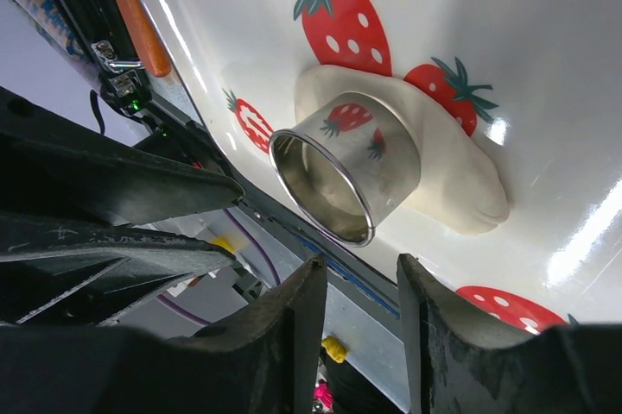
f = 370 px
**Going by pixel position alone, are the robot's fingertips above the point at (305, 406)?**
yes

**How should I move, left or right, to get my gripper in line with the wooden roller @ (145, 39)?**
left

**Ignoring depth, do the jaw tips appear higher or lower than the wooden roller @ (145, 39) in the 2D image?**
lower

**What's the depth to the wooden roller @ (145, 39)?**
about 26.0 cm

